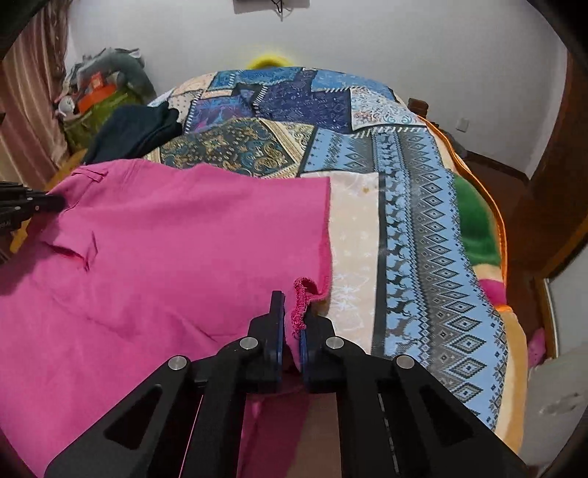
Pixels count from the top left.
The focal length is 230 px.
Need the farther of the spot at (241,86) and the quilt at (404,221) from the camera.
Probably the spot at (241,86).
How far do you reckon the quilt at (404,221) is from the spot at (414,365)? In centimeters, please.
roughly 16.2 cm
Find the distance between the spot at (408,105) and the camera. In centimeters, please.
Looks like 58.0 cm.
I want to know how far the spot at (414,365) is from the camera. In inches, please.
Its depth is about 2.4 in.
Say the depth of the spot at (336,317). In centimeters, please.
Roughly 13.7 cm.
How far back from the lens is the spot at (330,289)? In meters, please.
Roughly 0.154 m from the viewpoint.
